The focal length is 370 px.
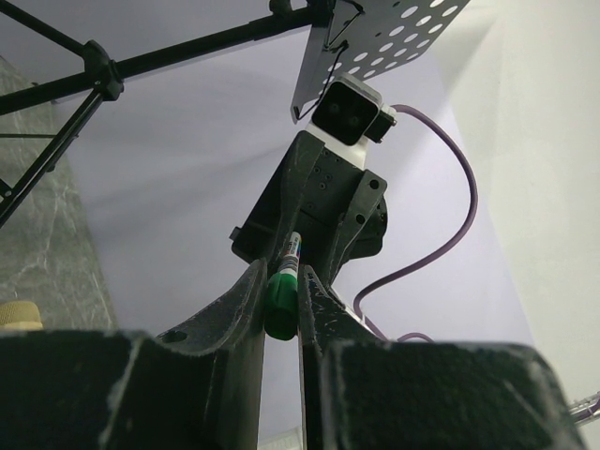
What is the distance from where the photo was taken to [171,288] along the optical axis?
0.78 metres

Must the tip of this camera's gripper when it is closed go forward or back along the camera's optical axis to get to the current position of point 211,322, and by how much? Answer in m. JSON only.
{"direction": "back", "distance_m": 0.063}

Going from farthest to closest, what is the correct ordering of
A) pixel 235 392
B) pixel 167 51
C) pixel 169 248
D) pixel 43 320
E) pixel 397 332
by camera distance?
1. pixel 397 332
2. pixel 169 248
3. pixel 43 320
4. pixel 167 51
5. pixel 235 392

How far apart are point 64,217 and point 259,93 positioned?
1.595ft

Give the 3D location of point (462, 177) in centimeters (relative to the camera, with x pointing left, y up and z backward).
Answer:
(-41.2, 12.5, -91.8)

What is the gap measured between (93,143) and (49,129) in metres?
0.10

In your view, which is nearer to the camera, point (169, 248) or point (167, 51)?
point (167, 51)

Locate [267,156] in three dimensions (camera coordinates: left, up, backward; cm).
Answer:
(7.1, 16.2, -83.5)

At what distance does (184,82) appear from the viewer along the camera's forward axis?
0.84 metres

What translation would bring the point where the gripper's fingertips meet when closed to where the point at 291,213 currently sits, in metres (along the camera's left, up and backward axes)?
(-0.001, 0.026, -0.075)

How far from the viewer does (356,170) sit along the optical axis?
0.28 meters

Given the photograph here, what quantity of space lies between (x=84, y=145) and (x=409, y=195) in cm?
75.2

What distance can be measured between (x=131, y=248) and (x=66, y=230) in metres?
0.15

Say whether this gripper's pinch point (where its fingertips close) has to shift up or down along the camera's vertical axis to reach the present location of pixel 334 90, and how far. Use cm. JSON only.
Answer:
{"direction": "up", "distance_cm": 11.9}

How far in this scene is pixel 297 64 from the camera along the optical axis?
87.7 cm

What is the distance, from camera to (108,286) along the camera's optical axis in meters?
0.74

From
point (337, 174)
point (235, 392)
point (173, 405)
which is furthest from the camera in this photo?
point (337, 174)

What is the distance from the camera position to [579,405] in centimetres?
88.1

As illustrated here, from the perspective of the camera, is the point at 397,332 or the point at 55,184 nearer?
the point at 55,184

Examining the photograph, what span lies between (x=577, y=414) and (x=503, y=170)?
61.6 centimetres

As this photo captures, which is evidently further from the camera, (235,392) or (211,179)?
(211,179)

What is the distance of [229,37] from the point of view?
0.43 meters

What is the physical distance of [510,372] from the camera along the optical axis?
0.03 metres

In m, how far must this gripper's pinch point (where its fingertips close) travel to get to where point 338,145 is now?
0.17

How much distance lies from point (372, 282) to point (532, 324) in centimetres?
42.9

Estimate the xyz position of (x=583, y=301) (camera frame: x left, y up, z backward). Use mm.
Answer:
(-731, -190, -931)

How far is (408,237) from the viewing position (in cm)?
88.0
